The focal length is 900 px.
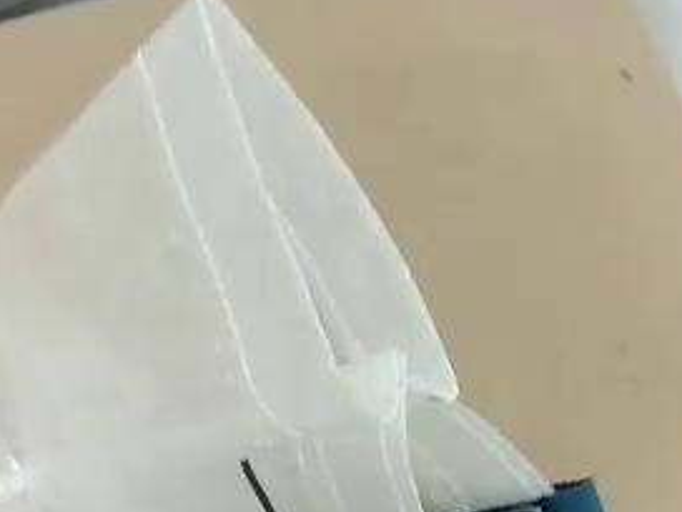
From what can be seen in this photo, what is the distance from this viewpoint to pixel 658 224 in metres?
0.648

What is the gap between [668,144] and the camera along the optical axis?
68.6 centimetres

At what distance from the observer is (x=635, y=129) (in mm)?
664

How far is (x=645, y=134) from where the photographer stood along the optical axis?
67.0 centimetres

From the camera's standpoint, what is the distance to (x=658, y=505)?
0.565 metres

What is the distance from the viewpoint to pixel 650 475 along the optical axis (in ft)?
1.868

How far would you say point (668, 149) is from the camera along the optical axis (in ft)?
2.244
